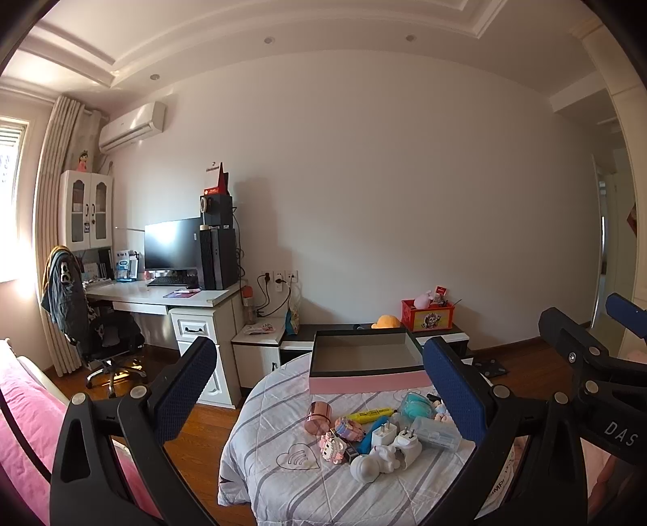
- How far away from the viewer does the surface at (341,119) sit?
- 1.57 m, roughly.
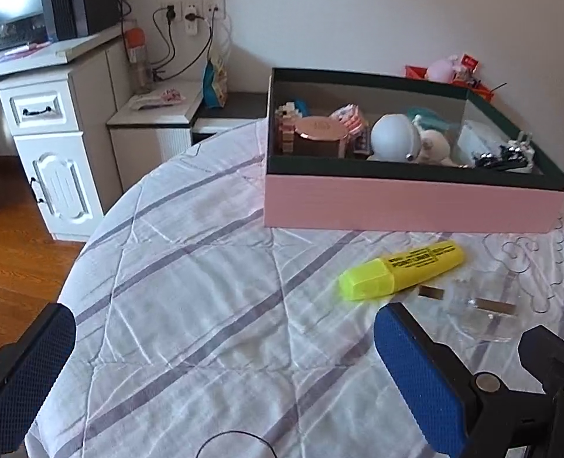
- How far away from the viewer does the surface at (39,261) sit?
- 1.12 m, roughly.
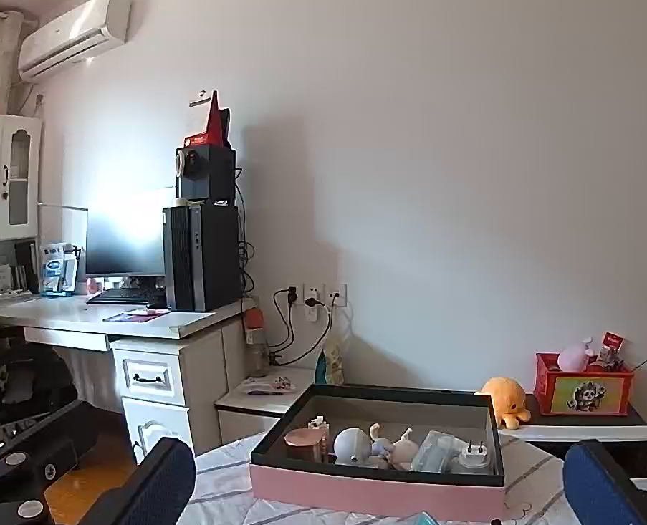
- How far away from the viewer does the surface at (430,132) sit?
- 1.55 m, roughly.
